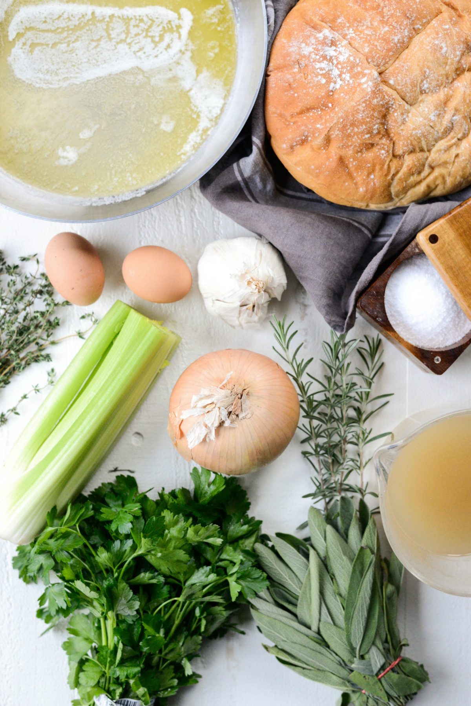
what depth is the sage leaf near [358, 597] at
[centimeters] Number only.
60.1
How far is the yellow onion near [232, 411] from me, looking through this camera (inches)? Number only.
23.4
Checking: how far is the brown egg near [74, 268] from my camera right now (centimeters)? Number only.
62.2
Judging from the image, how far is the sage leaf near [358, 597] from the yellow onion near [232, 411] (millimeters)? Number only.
168
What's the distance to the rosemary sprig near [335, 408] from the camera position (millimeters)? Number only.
672
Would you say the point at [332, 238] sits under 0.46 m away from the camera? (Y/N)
N
